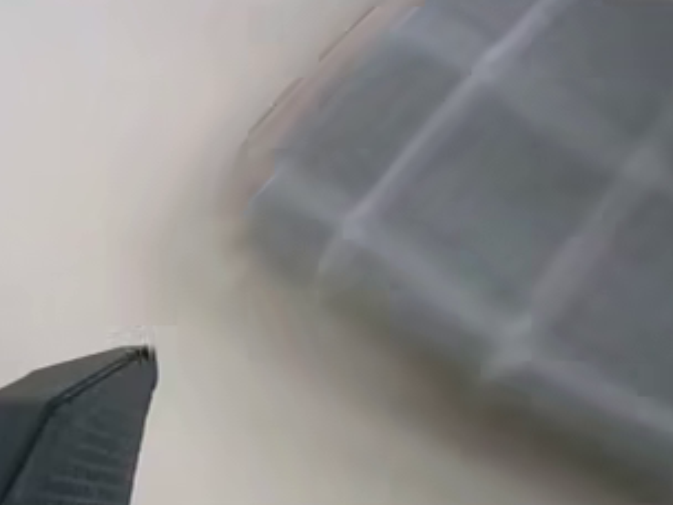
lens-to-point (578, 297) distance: 14.7cm
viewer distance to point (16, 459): 6.7cm
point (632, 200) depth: 15.4cm
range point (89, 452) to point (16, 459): 1.4cm
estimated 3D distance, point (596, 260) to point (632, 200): 1.3cm
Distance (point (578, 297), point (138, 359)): 7.9cm
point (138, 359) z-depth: 10.0cm
